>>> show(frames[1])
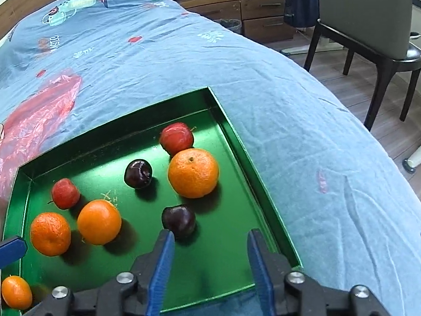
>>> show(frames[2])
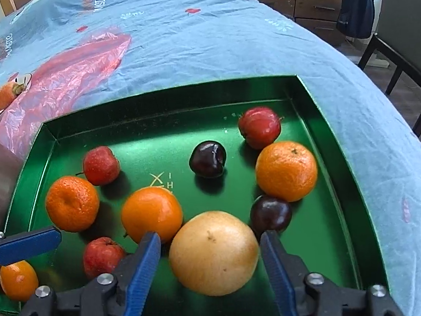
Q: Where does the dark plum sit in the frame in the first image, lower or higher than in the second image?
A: Lower.
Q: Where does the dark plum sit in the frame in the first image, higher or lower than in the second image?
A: Lower.
